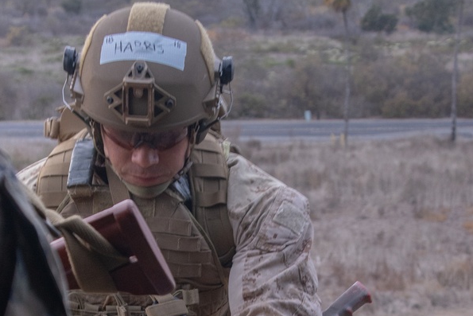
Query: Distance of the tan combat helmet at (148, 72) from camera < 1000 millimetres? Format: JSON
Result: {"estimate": false}
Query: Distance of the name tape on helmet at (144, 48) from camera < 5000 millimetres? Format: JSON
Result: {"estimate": true}
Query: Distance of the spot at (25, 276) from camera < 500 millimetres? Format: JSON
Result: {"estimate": false}
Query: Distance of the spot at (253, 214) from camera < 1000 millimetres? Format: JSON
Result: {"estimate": false}
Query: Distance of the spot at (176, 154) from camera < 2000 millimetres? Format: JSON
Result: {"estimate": false}
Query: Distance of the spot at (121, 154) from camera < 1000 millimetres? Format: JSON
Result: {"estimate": false}
